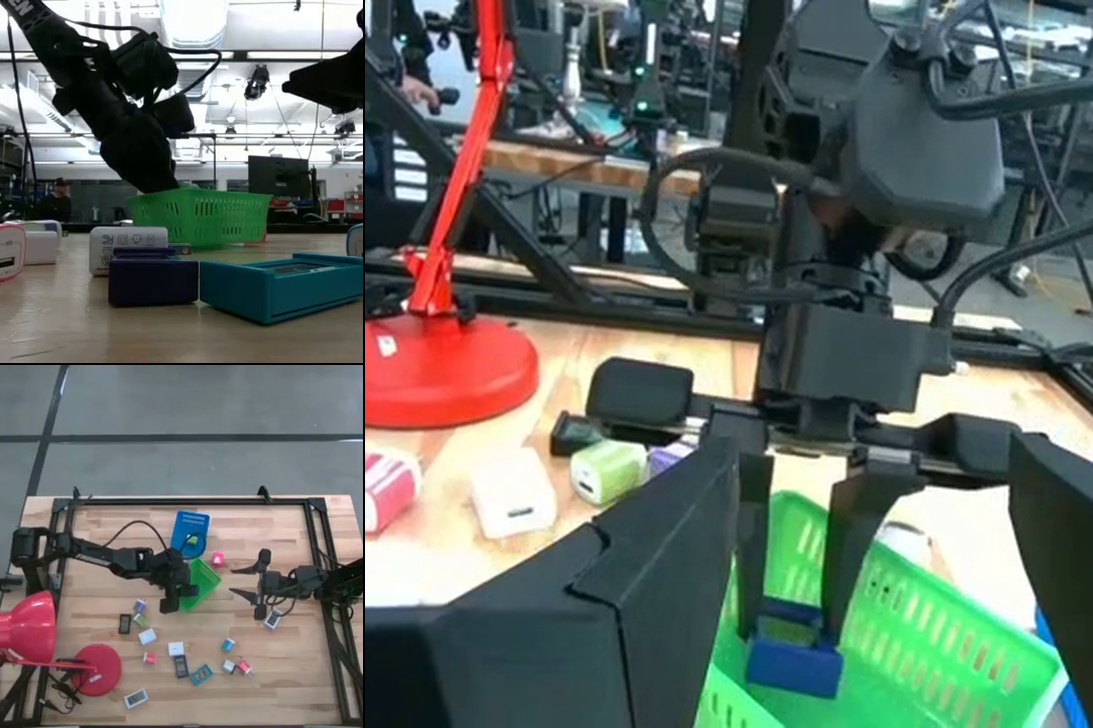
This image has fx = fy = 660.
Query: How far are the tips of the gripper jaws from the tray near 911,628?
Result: Distance is 20.2 cm.
